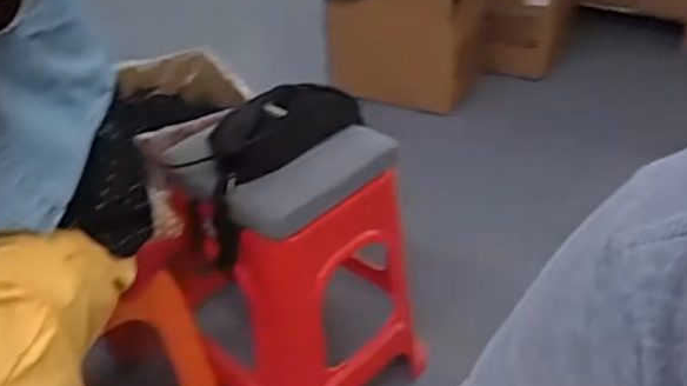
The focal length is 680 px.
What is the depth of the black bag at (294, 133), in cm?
109.7
